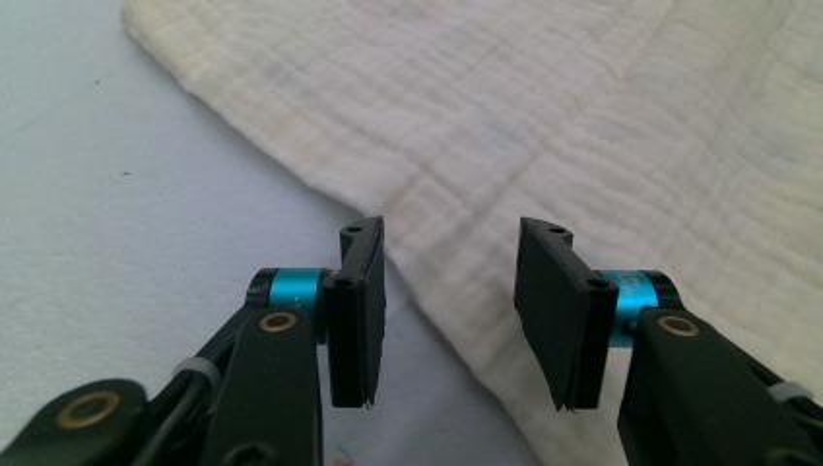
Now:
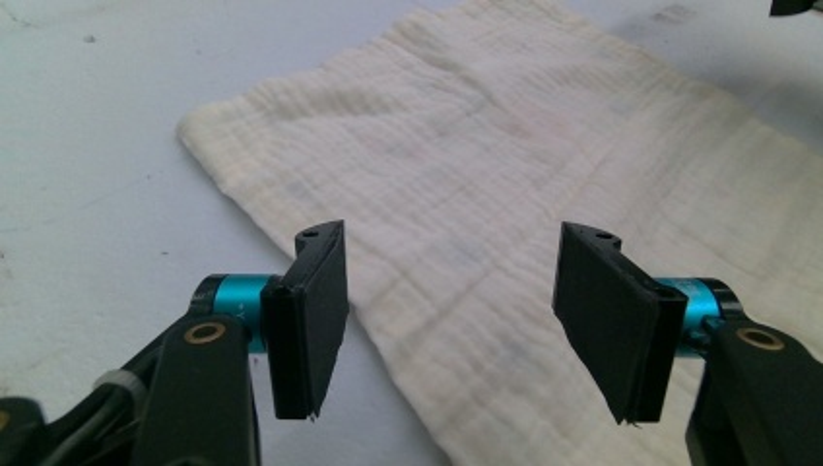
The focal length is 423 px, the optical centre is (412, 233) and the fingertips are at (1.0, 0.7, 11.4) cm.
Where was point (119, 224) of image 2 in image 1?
[68, 144]
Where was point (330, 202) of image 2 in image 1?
[321, 86]
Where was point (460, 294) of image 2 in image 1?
[501, 187]
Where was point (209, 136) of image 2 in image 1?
[160, 19]
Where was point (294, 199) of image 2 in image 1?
[273, 86]
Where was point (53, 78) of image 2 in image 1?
out of view
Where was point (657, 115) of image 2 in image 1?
out of view
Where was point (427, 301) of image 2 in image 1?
[458, 200]
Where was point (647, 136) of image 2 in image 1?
out of view
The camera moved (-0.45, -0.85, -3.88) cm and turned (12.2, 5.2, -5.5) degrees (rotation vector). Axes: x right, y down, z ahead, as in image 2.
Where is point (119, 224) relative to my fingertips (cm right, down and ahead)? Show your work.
In image 1: (68, 144)
Lens distortion: small
Without the rotation = (68, 144) rotated by (-12.2, -5.2, 5.5) degrees = (18, 196)
Shift in x = 18 - 119 = -101 px
Pixels from centre = 18 - 412 = -394 px
Depth = (focal length * move right - pixels from centre * move ahead) / shift = (423 * (-0.45) - (-394) * (-3.88)) / (-101) = (-190.35 - 1528.72) / (-101) = -1719.07 / (-101) = 17.0 cm
Right of the camera = (x - centre x) * depth / focal length = (119 - 412) * 17.0 / 423 = -11.8 cm
Down from the camera = (y - centre y) * depth / focal length = (224 - 233) * 17.0 / 423 = -0.4 cm
Offset = (right, down, depth) - fingertips = (-11.8, -0.4, 17.0) - (1.0, 0.7, 11.4) = (-12.8, -1.1, 5.6) cm
Would the fingertips close on that exact spot? no
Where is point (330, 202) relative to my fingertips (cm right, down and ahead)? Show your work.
In image 1: (321, 86)
Lens distortion: small
Without the rotation = (321, 86) rotated by (-12.2, -5.2, 5.5) degrees = (296, 170)
Shift in x = 296 - 330 = -34 px
Pixels from centre = 296 - 412 = -116 px
Depth = (focal length * move right - pixels from centre * move ahead) / shift = (423 * (-0.45) - (-116) * (-3.88)) / (-34) = (-190.35 - 450.08) / (-34) = -640.43 / (-34) = 18.8 cm
Right of the camera = (x - centre x) * depth / focal length = (330 - 412) * 18.8 / 423 = -3.6 cm
Down from the camera = (y - centre y) * depth / focal length = (202 - 233) * 18.8 / 423 = -1.4 cm
Offset = (right, down, depth) - fingertips = (-3.6, -1.4, 18.8) - (1.0, 0.7, 11.4) = (-4.6, -2.1, 7.4) cm
Would the fingertips close on that exact spot? no
